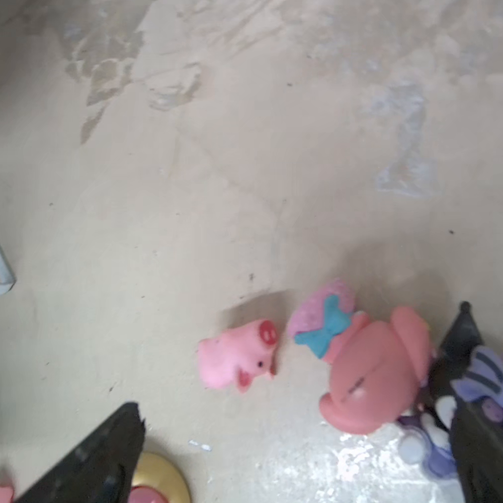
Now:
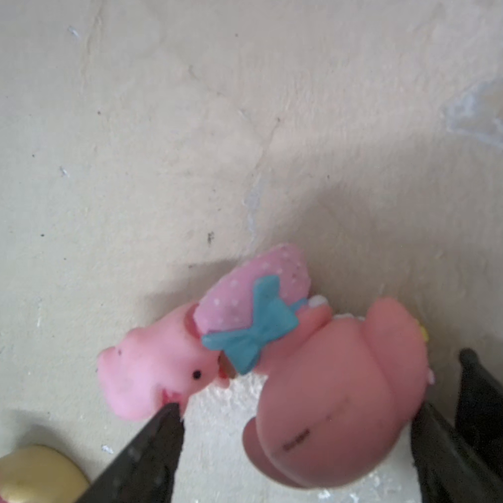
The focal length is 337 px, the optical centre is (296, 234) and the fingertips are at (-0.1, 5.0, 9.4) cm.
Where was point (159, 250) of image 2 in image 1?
[220, 291]
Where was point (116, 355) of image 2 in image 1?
[214, 343]
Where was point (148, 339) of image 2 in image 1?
[236, 336]
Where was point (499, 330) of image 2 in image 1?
[428, 298]
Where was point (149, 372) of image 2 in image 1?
[234, 355]
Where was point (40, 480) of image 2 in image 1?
[149, 469]
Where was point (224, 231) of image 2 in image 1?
[259, 271]
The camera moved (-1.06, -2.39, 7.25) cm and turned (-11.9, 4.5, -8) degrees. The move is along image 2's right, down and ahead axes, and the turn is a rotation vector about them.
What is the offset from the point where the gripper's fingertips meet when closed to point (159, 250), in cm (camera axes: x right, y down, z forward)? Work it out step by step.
In image 1: (220, 291)
Lens distortion: small, but non-square pixels can throw off triangulation
Estimated depth ~ 13.2 cm
Right of the camera = (x - centre x) * depth / focal length = (159 - 296) * 13.2 / 337 = -5.4 cm
Down from the camera = (y - centre y) * depth / focal length = (250 - 234) * 13.2 / 337 = 0.6 cm
From the fingertips = (right, down, depth) - fingertips = (-5.4, 0.6, 13.2) - (-0.1, 5.0, 9.4) = (-5.3, -4.4, 3.8) cm
Between the fingers? no
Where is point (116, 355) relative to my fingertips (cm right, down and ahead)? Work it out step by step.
In image 1: (214, 343)
Lens distortion: small
Without the rotation = (214, 343) rotated by (11.9, -4.5, 8) degrees = (180, 258)
Shift in y = 258 - 355 = -97 px
Pixels from centre = 258 - 234 = 24 px
Depth = (focal length * move down - pixels from centre * move ahead) / shift = (337 * (-2.39) - 24 * 7.25) / (-97) = (-805.43 - 174) / (-97) = -979.43 / (-97) = 10.1 cm
Right of the camera ~ -5.4 cm
Down from the camera ~ 3.4 cm
From the fingertips = (right, down, depth) - fingertips = (-5.4, 3.4, 10.1) - (-0.1, 5.0, 9.4) = (-5.3, -1.6, 0.7) cm
Between the fingers? no
